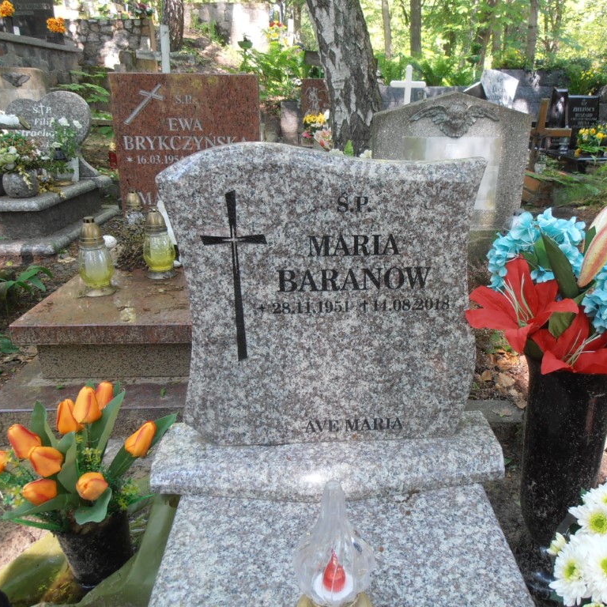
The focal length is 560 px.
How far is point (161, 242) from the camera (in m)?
1.90
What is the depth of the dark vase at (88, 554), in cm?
96.4
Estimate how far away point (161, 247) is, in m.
1.90
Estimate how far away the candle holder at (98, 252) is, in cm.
174.4
